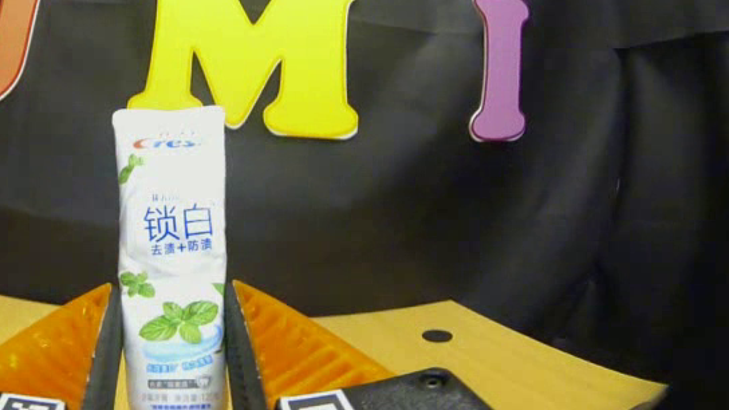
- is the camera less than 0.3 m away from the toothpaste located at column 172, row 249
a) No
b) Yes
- b) Yes
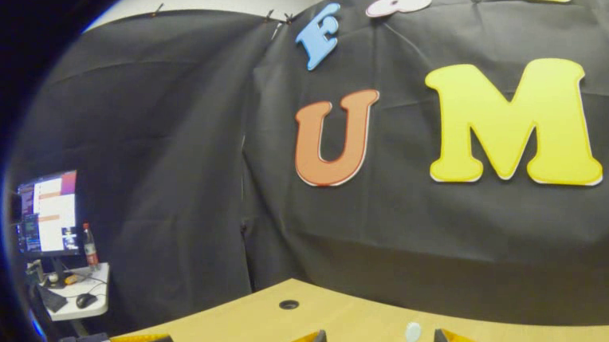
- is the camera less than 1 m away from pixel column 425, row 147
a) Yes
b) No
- a) Yes
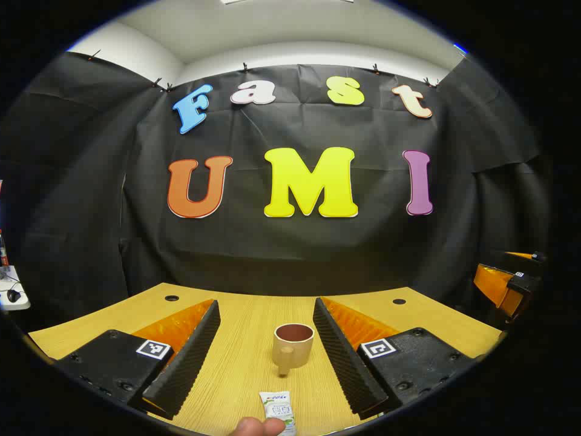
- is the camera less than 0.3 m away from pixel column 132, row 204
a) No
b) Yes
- a) No
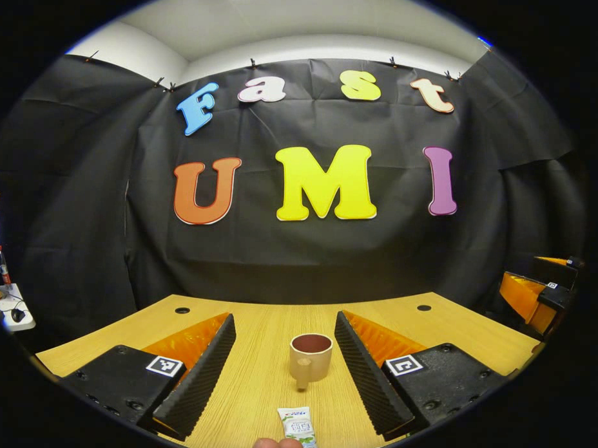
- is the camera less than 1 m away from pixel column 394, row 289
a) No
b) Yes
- b) Yes
